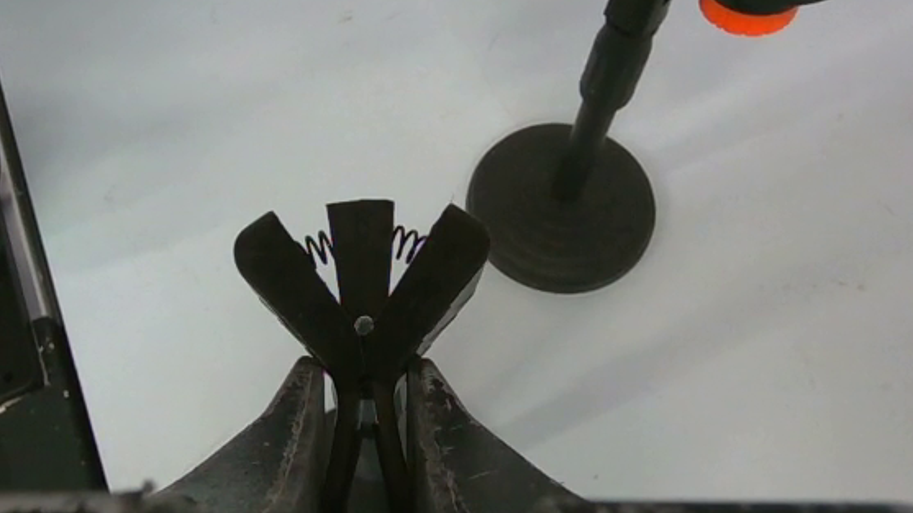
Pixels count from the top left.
The side offset from the fingertips to the black stand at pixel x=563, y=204 works out to 11.0 cm right.
The gripper's remaining advance to be level with the black stand is 21.6 cm.
From the fingertips, the distance to the X-shaped clip comes to 1.4 cm.
